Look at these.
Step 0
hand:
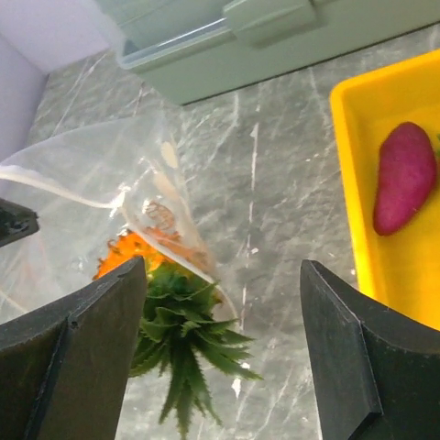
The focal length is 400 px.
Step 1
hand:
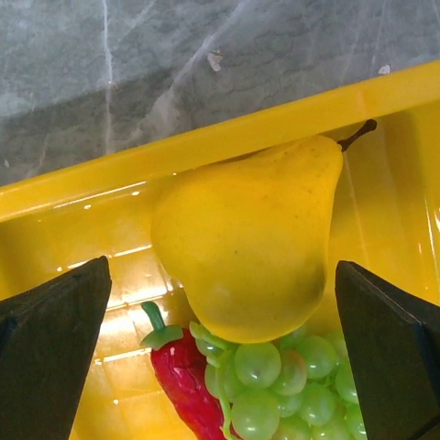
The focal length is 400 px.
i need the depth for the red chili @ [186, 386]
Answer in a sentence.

I'd say 18.8 centimeters.

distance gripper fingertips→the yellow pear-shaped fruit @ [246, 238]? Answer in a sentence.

That's about 2.3 centimeters.

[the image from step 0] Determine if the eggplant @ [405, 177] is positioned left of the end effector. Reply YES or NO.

NO

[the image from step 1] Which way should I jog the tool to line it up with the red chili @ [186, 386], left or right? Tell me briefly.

Hmm, left.

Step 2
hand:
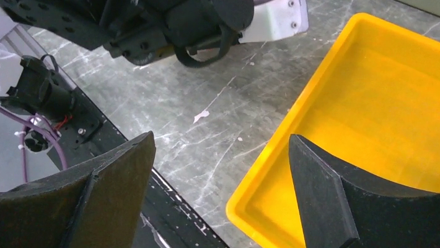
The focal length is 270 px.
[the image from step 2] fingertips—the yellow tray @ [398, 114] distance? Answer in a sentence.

That's about 37.6 centimeters.

